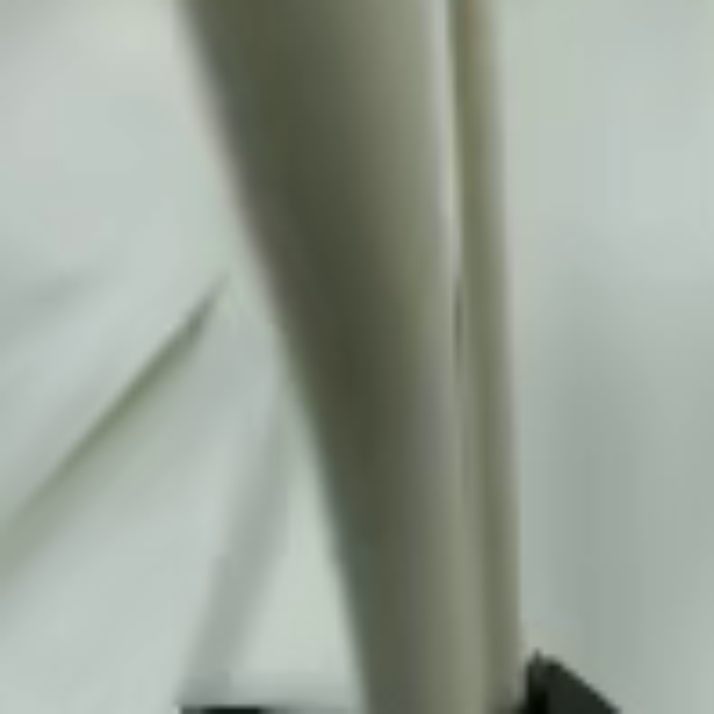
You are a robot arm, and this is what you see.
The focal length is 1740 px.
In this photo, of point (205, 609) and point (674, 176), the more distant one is point (674, 176).
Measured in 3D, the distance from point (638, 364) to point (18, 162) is 12.2 cm.
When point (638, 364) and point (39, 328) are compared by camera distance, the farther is point (638, 364).
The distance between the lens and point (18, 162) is 28.8 cm.
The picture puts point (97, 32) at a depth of 29.6 cm.
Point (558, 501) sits 32.2 cm from the camera.
